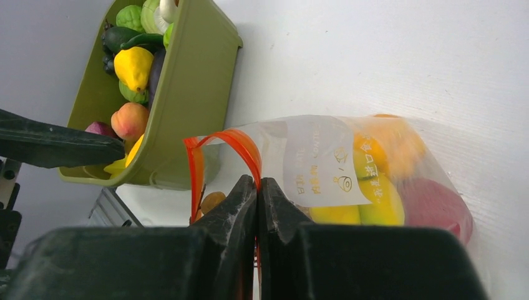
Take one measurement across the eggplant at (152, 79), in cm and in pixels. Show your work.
Real size ≈ 8.9 cm
Edge pixels: (148, 99), (161, 48)
Size in the image = √((161 − 148)² + (99 − 48)²) = 53 px
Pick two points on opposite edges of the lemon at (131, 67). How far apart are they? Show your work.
Real size ≈ 6.1 cm
Edge pixels: (114, 64), (149, 72)
Size in the image = √((149 − 114)² + (72 − 64)²) = 36 px
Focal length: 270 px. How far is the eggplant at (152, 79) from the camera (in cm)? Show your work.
Depth = focal length × real size / size in the image = 270 × 8.9 / 53 = 45.3 cm
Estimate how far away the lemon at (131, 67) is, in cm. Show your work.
Depth = focal length × real size / size in the image = 270 × 6.1 / 36 = 45.8 cm
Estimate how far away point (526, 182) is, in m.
0.256
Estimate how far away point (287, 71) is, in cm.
46.0
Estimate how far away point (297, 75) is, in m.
0.445
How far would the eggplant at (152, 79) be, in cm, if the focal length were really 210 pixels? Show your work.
Depth = focal length × real size / size in the image = 210 × 8.9 / 53 = 35.3 cm
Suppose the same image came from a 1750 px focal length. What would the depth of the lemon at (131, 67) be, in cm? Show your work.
Depth = focal length × real size / size in the image = 1750 × 6.1 / 36 = 296.5 cm
